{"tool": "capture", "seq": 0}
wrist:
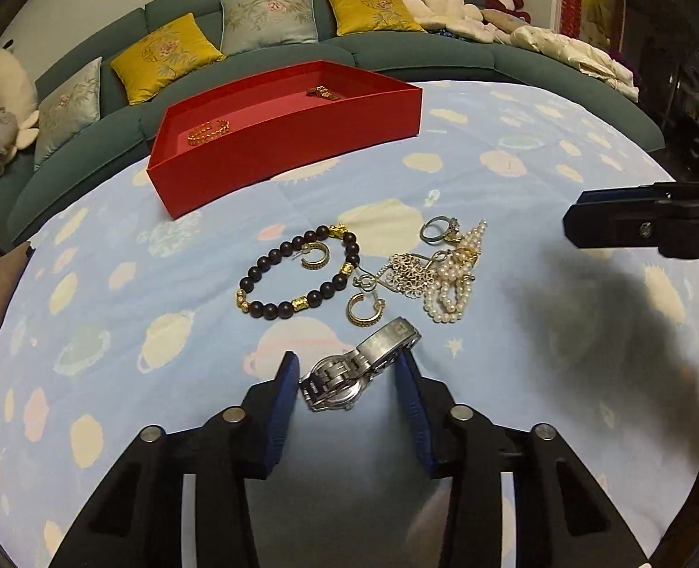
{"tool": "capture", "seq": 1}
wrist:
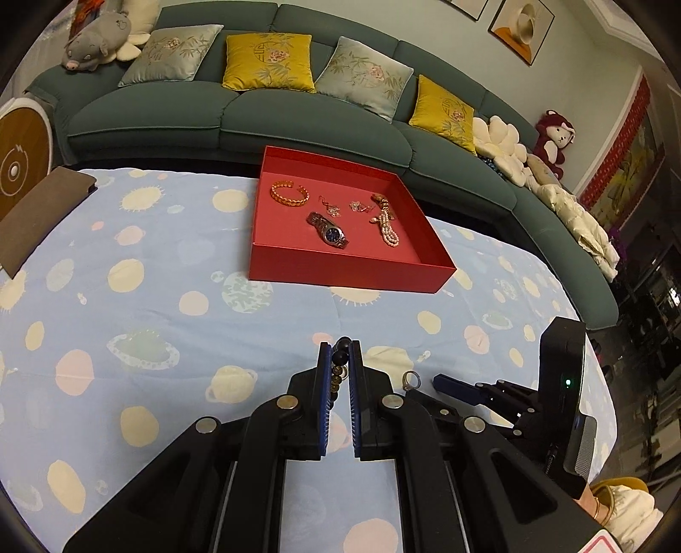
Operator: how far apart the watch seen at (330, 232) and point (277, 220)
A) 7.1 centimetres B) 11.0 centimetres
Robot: A) 7.1 centimetres
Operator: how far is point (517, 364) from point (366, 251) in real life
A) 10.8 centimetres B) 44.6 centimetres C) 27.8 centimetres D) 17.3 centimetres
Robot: C) 27.8 centimetres
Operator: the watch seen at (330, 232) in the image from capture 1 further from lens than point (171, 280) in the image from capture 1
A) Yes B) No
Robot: A) Yes
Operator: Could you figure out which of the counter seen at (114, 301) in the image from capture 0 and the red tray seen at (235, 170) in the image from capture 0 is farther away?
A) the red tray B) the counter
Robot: A) the red tray
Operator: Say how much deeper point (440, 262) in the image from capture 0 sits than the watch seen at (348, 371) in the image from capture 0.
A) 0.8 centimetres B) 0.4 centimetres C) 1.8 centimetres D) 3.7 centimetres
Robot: D) 3.7 centimetres
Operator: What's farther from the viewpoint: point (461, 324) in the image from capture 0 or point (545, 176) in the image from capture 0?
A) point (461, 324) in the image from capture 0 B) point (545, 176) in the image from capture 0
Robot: B) point (545, 176) in the image from capture 0
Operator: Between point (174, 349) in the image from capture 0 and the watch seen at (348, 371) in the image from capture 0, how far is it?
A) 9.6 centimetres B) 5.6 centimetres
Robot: A) 9.6 centimetres
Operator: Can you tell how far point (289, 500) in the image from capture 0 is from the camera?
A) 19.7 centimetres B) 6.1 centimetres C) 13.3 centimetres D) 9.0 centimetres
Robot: D) 9.0 centimetres
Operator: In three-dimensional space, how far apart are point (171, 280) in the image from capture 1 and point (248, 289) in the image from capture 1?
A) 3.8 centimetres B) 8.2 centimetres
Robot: B) 8.2 centimetres
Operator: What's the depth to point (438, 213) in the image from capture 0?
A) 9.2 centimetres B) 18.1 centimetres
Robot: B) 18.1 centimetres
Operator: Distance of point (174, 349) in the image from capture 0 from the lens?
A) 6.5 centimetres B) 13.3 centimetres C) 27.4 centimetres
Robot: B) 13.3 centimetres
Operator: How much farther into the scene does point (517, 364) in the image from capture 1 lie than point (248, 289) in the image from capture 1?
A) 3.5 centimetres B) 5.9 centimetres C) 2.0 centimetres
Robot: B) 5.9 centimetres
